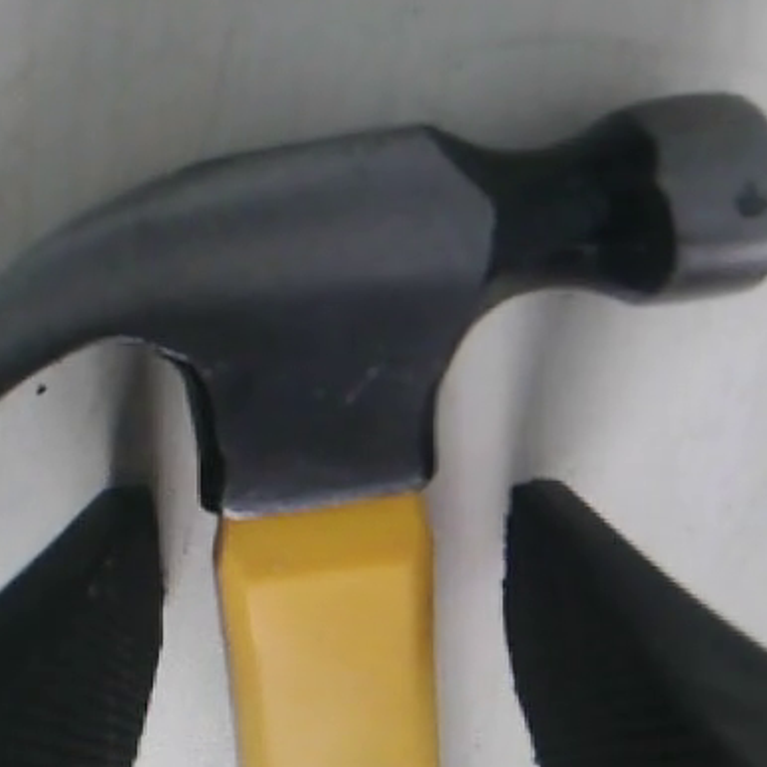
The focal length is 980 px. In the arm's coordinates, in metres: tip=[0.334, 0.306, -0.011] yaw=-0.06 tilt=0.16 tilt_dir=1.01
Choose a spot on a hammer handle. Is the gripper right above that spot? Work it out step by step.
Hammer handle: at (322, 589)
Where the gripper would land: (334, 559)
Error right in the image ≈ -0.002 m
Error up in the image ≈ 0.004 m
Image right, in the arm's axes = (cos(yaw), sin(yaw)) = (cos(-0.06), sin(-0.06)) = (0.998, -0.060)
Image up, in the arm's axes = (-sin(yaw), cos(yaw)) = (0.060, 0.998)
Move = error right × image right + error up × image up = -0.002 × (0.998, -0.060) + 0.004 × (0.060, 0.998) = (-0.002, 0.004) m
New position = tip + move = (0.334, 0.306) + (-0.002, 0.004) = (0.332, 0.310) m
Length of the move = √((-0.002)² + 0.004²) = 0.004 m
Lined up (within 0.02 m)? 0.004 < 0.02, so yes
